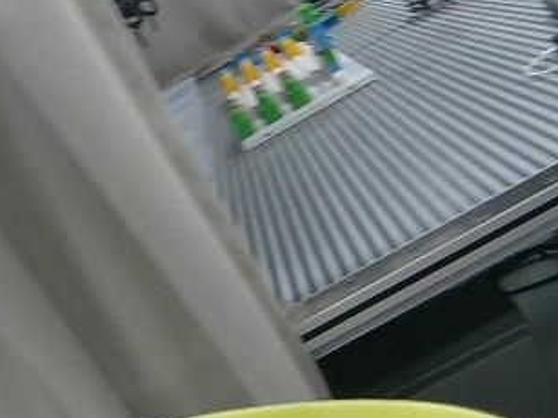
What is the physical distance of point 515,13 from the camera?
5.212 feet

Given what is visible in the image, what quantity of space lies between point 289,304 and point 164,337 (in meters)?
0.145

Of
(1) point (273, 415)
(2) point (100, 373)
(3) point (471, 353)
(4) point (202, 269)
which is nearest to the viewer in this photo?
(1) point (273, 415)

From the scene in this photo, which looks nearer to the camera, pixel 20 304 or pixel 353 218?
pixel 20 304

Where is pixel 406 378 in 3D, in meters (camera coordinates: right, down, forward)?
(0.186, 0.249, 1.267)

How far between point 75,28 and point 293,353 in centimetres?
39.2

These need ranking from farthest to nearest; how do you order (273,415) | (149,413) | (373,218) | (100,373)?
(373,218)
(149,413)
(100,373)
(273,415)

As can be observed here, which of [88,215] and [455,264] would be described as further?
[455,264]

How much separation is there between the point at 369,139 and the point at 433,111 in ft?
0.365

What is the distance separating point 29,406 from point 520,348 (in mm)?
688

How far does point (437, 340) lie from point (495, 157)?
383 millimetres

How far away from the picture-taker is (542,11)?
150.1 cm

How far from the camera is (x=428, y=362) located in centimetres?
127.5

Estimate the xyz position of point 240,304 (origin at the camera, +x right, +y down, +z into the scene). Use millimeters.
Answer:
(-37, 92, 827)

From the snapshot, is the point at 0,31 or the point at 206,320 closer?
the point at 0,31

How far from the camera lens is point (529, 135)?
3.420ft

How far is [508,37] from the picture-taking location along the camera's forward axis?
1.480 metres

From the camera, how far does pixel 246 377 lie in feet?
2.751

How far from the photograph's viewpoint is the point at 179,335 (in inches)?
36.15

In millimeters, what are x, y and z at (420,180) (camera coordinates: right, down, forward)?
(182, -37, 1096)

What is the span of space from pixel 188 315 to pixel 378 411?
2.435 feet

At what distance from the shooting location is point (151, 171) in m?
0.791

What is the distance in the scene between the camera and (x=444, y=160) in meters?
1.111
